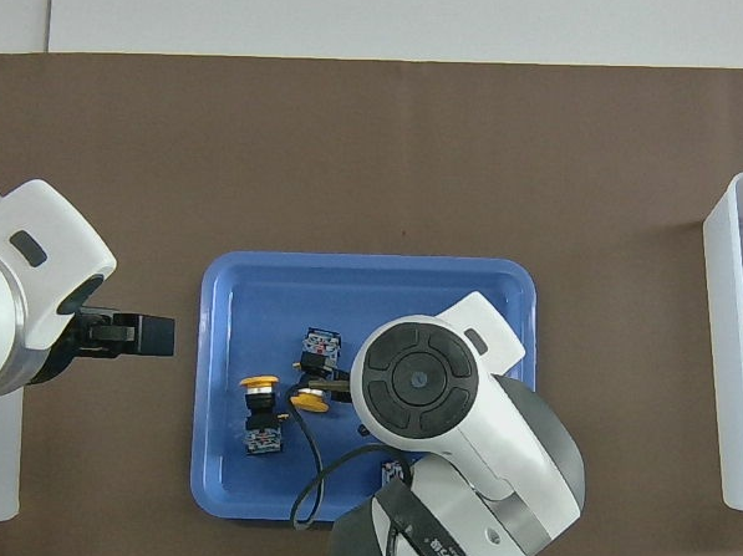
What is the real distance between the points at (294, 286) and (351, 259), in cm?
7.0
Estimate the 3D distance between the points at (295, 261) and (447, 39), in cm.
30.7
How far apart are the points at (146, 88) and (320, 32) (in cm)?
19.9
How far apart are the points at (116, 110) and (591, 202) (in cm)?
52.2
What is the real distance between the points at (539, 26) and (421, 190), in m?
0.23
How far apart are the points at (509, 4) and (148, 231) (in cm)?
46.9
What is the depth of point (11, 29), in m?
0.93
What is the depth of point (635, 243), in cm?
90.4
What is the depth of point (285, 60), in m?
0.93
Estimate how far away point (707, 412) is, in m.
0.88
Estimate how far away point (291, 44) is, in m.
0.93
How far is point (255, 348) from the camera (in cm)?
88.5
